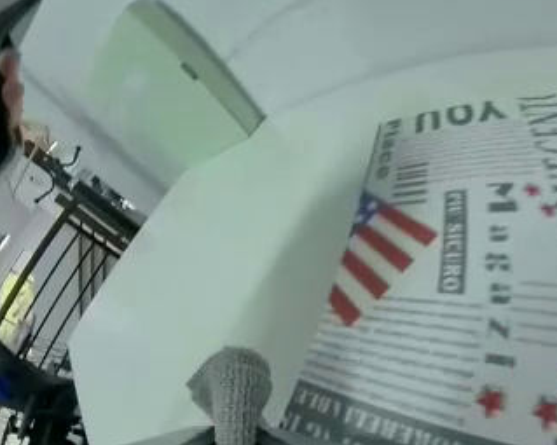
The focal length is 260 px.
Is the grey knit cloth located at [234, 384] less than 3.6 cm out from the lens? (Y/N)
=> N.
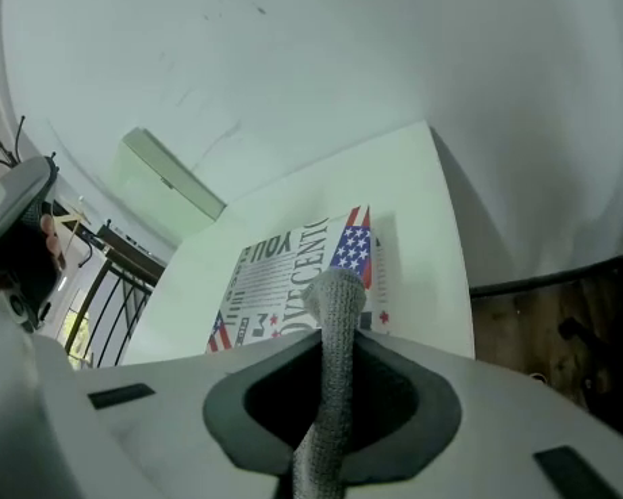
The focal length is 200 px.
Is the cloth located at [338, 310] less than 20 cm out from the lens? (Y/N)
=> Y.
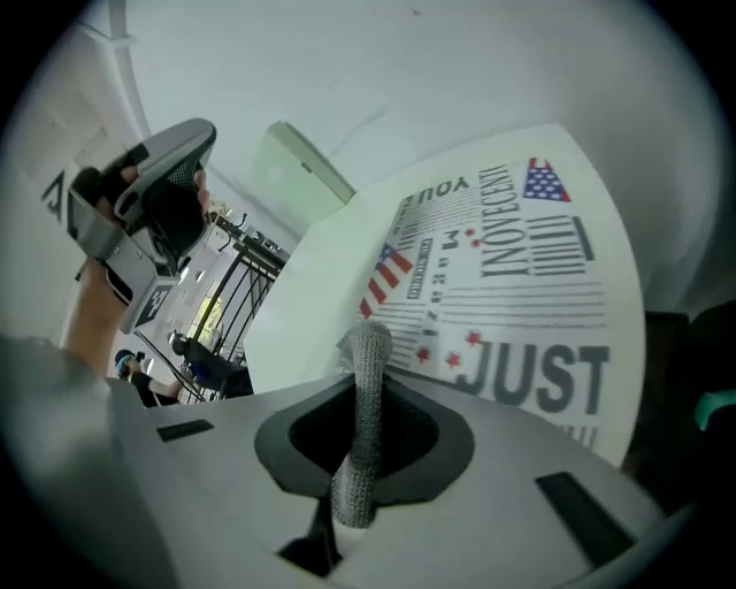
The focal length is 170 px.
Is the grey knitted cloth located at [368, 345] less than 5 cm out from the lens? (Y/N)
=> N.
